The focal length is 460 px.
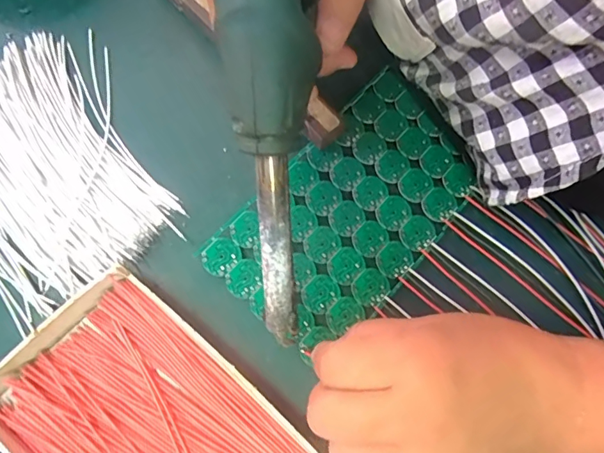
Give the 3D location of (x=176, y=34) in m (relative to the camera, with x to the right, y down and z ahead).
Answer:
(-0.084, -0.129, 0.312)

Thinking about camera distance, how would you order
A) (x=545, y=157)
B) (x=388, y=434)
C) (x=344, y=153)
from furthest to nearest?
(x=344, y=153) > (x=545, y=157) > (x=388, y=434)

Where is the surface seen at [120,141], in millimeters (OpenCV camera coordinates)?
(-111, -52, 286)

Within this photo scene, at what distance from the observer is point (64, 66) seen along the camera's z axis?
293 millimetres

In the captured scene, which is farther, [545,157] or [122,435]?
[122,435]

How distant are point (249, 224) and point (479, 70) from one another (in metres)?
0.15

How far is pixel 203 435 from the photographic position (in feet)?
0.76

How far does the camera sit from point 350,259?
0.866 ft

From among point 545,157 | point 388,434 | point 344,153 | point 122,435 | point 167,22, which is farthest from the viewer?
point 167,22

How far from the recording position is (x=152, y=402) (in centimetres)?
23.6

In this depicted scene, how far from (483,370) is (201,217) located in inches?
6.84

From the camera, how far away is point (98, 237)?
10.06 inches

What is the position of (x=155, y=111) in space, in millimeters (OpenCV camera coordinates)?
(-93, -73, 295)

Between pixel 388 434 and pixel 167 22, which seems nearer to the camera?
pixel 388 434

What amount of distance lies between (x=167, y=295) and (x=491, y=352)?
169 millimetres

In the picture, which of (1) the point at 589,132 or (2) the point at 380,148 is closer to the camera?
(1) the point at 589,132

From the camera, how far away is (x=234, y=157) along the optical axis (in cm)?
28.8

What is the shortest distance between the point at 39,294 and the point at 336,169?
17.8 centimetres

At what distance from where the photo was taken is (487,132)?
223mm

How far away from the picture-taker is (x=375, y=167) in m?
0.28

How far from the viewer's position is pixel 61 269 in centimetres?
25.3

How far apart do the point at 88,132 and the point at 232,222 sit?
102 millimetres

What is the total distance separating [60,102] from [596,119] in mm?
287
